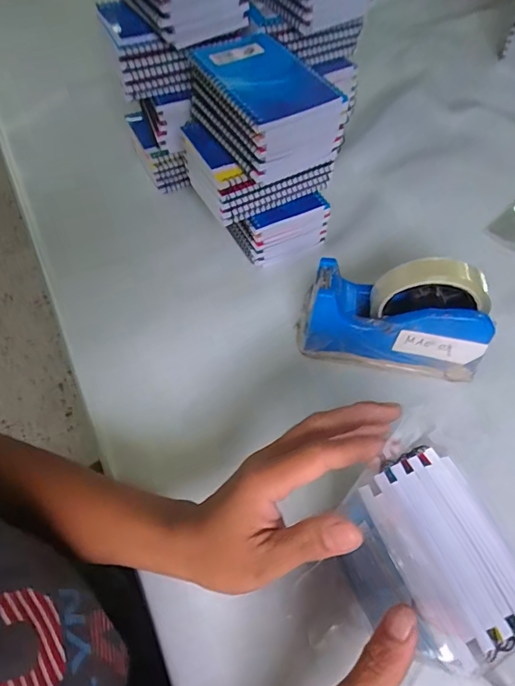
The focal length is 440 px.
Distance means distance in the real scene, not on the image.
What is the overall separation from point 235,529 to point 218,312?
26.6cm

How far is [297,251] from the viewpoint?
498mm

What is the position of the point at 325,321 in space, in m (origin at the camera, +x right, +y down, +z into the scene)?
(0.060, -0.019, 0.385)

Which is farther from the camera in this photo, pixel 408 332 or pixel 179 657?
pixel 408 332

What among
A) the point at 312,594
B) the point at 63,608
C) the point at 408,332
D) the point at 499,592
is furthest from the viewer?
the point at 408,332

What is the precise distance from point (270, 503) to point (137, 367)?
25.4cm

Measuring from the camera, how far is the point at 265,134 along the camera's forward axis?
356mm

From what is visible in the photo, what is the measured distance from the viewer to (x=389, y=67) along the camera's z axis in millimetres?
689

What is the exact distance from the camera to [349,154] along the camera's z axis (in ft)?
1.872

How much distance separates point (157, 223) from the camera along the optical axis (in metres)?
0.599

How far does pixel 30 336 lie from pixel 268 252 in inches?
47.32

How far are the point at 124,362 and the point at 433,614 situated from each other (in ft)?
1.140

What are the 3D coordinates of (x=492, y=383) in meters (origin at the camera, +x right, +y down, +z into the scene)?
(0.223, 0.038, 0.418)

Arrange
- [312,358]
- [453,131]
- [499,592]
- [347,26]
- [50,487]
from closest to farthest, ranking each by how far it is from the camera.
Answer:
[499,592]
[50,487]
[312,358]
[347,26]
[453,131]

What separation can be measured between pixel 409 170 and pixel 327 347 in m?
0.311

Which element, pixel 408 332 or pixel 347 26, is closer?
pixel 408 332

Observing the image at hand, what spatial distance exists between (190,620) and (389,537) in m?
0.168

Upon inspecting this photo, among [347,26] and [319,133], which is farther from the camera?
[347,26]

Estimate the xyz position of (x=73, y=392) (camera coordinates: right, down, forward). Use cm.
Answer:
(-55.7, 15.0, 133.6)

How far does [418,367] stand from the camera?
41.8 cm

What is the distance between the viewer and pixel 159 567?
0.859 ft

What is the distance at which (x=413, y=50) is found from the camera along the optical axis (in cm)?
73.6

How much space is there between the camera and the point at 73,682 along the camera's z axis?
0.213 metres
